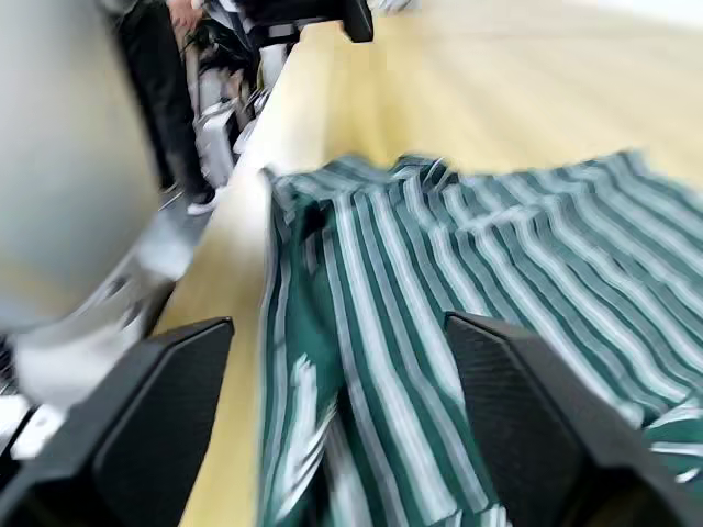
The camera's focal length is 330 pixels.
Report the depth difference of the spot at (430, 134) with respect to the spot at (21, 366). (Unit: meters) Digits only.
0.196
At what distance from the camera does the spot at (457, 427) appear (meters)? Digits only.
0.163
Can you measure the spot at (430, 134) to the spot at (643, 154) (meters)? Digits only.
0.213
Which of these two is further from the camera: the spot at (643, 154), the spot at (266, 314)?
spot at (643, 154)
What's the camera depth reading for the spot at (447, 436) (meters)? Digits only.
0.161
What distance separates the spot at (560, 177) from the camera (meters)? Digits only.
0.304
